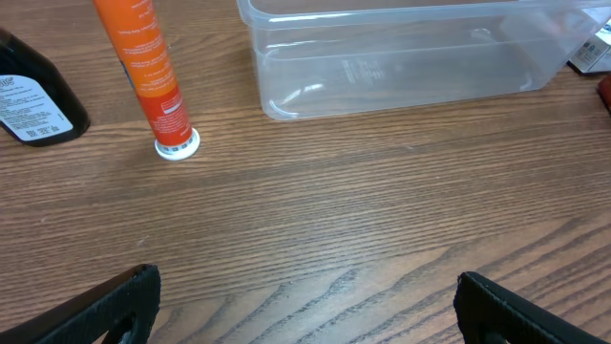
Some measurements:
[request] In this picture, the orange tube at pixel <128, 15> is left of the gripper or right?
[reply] Left.
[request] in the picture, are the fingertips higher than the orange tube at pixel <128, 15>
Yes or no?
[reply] No.
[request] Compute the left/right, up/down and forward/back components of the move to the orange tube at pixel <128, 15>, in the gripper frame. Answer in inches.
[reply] 4 inches left, 3 inches up, 4 inches forward.
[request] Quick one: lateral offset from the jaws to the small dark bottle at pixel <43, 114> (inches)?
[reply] 8 inches left.
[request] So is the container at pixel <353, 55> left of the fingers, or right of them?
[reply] Right.
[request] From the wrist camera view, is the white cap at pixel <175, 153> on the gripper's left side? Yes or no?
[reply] Yes.
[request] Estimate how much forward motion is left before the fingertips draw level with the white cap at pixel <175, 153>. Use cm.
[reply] Approx. 15 centimeters.
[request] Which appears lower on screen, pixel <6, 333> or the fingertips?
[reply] Pixel <6, 333>.
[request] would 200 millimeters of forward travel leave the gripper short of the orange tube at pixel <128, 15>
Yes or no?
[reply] No.
